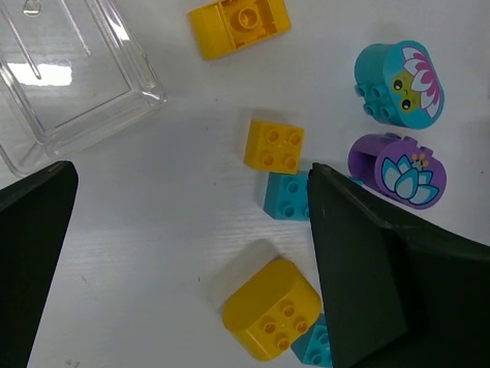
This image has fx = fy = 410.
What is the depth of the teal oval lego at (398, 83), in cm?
27.5
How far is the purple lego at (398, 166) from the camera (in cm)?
28.0
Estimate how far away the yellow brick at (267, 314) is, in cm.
26.6
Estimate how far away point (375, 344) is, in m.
0.082
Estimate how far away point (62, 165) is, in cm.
14.1
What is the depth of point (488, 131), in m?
0.329
